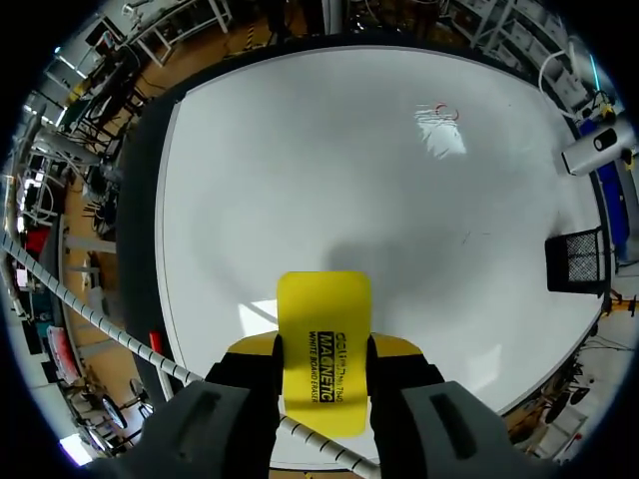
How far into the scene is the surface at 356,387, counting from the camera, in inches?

3.5 inches from the camera.

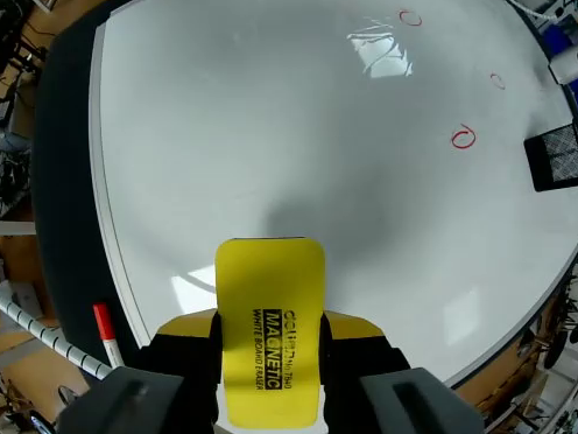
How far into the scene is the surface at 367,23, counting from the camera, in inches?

7.7 inches from the camera.

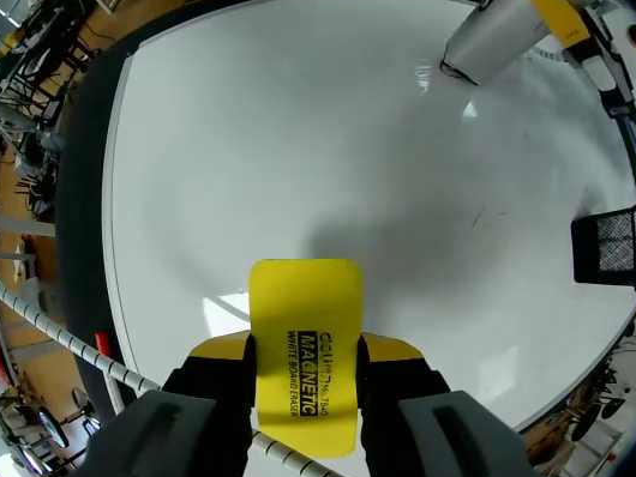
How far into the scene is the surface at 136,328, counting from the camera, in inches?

7.2 inches from the camera.

